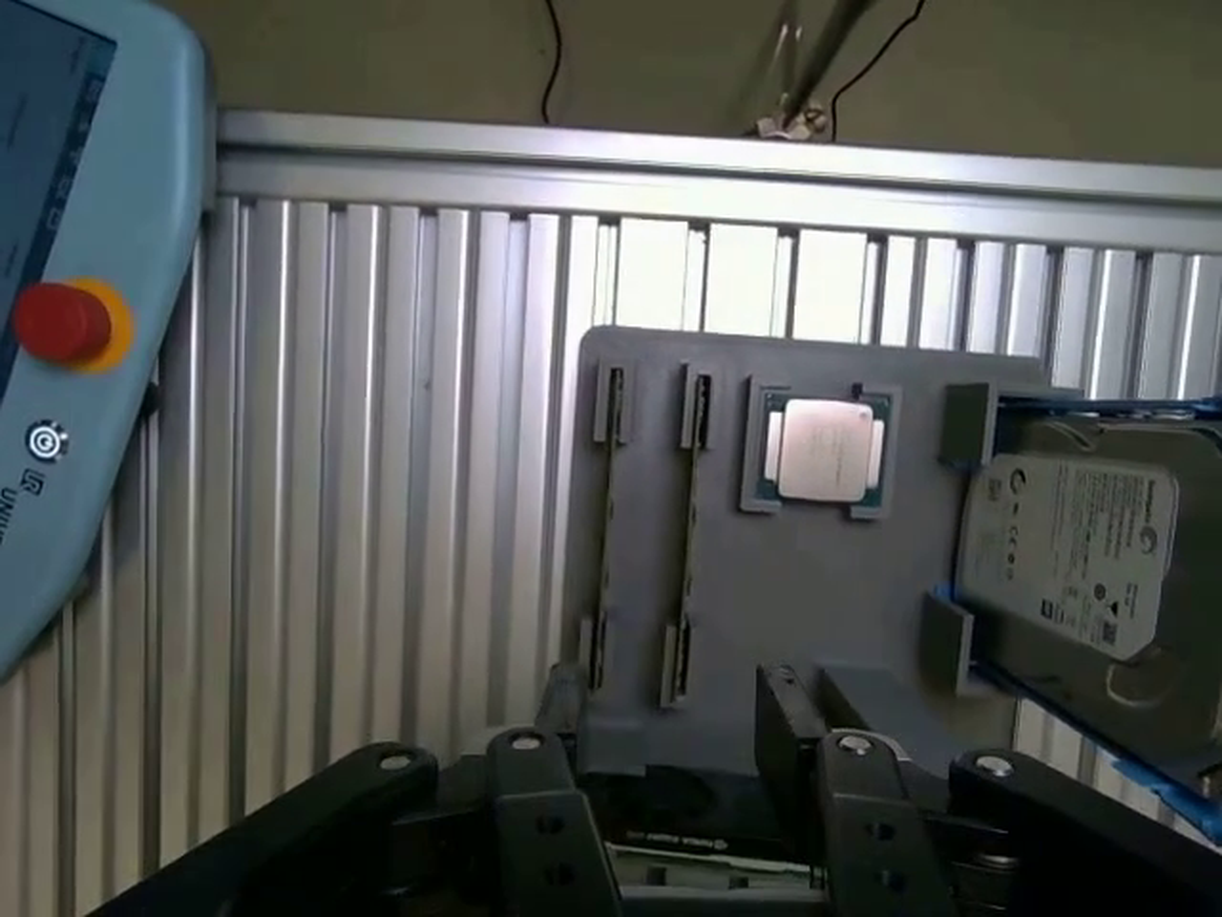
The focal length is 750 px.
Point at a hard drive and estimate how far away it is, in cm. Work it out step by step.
Position in the image: (1093, 514)
Endpoints: (1088, 415), (1088, 732)
Size in pixels = 732 - 415 = 317 px
Actual size ≈ 10.4 cm
Depth = focal length · actual size / size in pixels = 750 · 10.4 / 317 = 24.6 cm
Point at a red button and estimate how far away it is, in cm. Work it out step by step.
Position in the image: (62, 323)
Endpoints: (63, 285), (63, 362)
Size in pixels = 362 - 285 = 77 px
Actual size ≈ 2.8 cm
Depth = focal length · actual size / size in pixels = 750 · 2.8 / 77 = 27.3 cm
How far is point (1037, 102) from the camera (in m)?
1.162
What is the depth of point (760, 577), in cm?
33.4
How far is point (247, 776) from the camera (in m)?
0.350
